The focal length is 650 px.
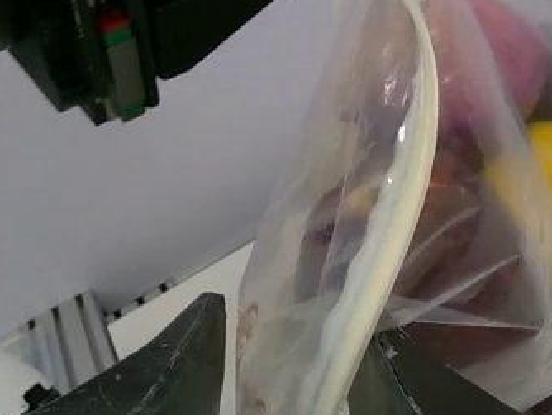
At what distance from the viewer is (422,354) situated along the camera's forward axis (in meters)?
0.10

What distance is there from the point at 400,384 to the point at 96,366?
1.995 ft

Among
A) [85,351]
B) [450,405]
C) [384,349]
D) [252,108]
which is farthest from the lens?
[252,108]

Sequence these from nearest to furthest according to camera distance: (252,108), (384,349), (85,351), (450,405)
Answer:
(450,405), (384,349), (85,351), (252,108)

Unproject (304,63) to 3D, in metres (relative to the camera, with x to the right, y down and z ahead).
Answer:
(0.034, -0.165, 0.749)

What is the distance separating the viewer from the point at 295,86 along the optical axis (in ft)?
2.48

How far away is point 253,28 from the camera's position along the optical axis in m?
0.71

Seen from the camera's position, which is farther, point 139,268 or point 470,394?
point 139,268

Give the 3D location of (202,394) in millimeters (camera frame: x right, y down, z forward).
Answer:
(-13, 32, 111)

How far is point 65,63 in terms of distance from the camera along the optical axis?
16.4 centimetres

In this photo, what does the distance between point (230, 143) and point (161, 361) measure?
661 mm

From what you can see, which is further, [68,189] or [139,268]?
[139,268]

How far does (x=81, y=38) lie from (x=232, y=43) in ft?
1.88

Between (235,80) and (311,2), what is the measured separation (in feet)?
0.40

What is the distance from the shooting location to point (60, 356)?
68.1cm

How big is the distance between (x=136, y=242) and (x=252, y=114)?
0.656 ft

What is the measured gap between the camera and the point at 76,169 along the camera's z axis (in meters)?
0.70

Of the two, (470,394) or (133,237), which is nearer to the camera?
(470,394)

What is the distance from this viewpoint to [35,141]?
2.193 feet

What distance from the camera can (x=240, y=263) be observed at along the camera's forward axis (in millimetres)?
709

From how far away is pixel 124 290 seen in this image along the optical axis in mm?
781

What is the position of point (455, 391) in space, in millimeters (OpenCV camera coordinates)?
(25, 26, 89)

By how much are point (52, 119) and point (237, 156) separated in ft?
0.69
